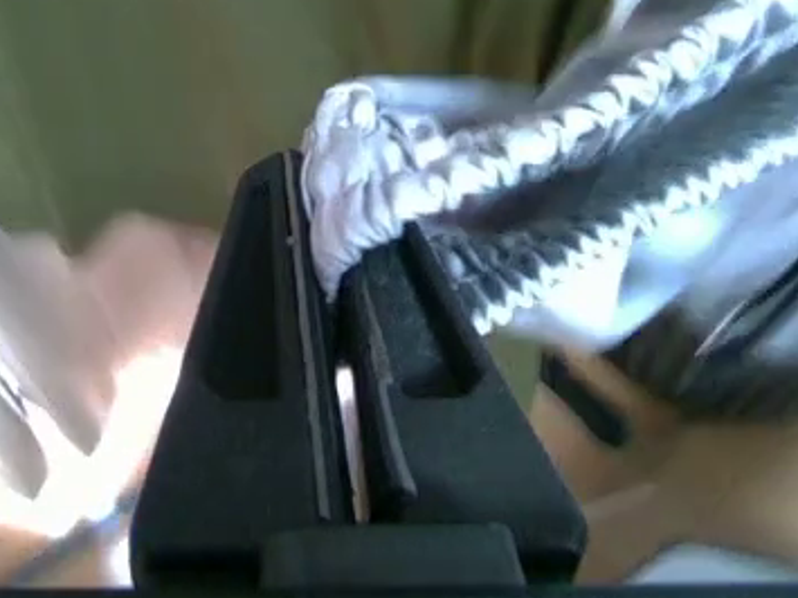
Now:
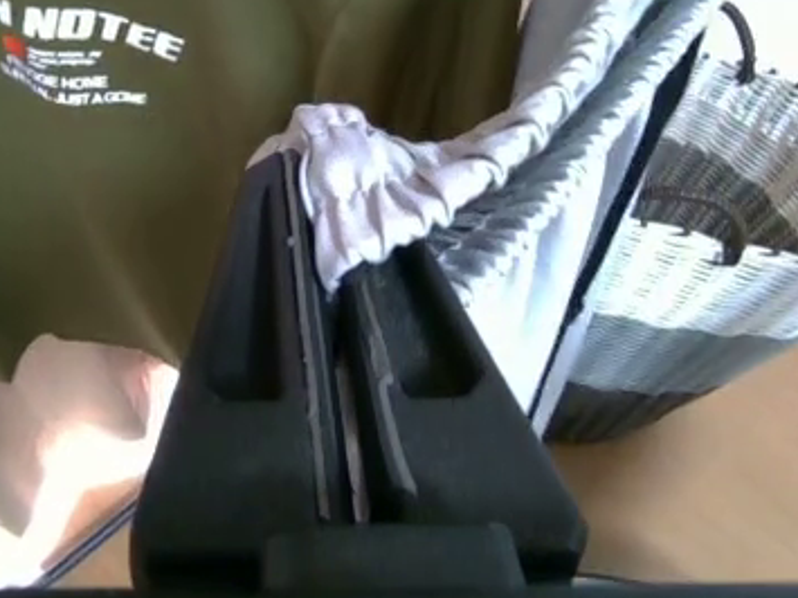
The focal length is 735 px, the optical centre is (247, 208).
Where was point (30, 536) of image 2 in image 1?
[99, 455]
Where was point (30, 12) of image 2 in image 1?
out of view
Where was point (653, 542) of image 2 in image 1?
out of view
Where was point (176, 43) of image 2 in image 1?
out of view
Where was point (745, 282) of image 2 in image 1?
out of view
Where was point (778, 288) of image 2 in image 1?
out of view
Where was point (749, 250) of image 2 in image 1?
out of view
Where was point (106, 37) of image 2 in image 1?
out of view
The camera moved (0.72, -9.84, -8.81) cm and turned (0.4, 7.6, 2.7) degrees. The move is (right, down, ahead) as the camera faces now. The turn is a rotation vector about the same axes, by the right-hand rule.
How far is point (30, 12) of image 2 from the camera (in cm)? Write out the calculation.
In image 1: out of view, so can't triangulate
Depth by eye ≈ 40.0 cm
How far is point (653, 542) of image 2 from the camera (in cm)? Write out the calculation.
In image 1: out of view, so can't triangulate
Depth by eye ≈ 94.3 cm
